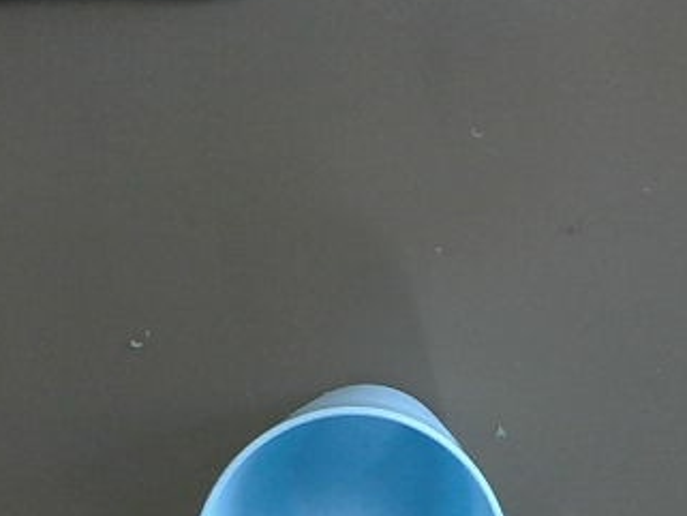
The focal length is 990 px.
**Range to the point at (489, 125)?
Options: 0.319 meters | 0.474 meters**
0.319 meters

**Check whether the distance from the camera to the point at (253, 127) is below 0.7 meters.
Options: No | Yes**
Yes

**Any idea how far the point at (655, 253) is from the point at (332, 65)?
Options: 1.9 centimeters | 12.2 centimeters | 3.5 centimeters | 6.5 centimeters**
12.2 centimeters

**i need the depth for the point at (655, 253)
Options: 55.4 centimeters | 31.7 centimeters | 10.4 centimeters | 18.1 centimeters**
31.7 centimeters

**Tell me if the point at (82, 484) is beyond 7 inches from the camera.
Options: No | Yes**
Yes

